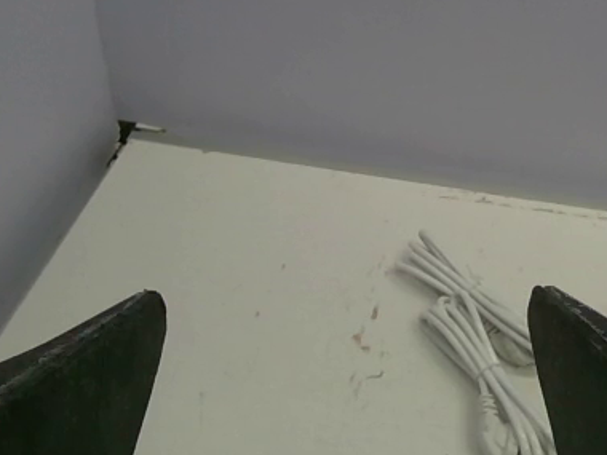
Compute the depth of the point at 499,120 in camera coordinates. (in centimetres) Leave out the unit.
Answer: 68.0
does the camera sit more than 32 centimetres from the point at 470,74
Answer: Yes.
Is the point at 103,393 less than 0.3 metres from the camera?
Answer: Yes.
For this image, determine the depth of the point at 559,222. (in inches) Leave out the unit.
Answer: 26.7
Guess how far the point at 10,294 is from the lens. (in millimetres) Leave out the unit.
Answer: 618
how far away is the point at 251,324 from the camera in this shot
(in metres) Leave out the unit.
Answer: 0.569
